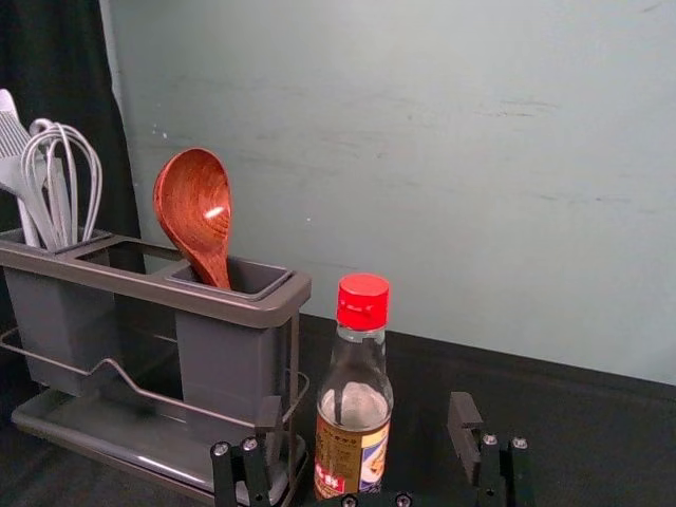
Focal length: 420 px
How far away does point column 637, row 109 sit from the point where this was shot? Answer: Approximately 62.5 centimeters
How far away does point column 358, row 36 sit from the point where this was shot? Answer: Approximately 69.8 centimeters
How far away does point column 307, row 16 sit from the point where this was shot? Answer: Approximately 71.0 centimeters
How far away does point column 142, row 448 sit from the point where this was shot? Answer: Approximately 32.0 centimeters
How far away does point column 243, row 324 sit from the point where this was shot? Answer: Approximately 22.3 centimeters
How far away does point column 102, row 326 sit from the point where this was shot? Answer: Approximately 31.8 centimeters
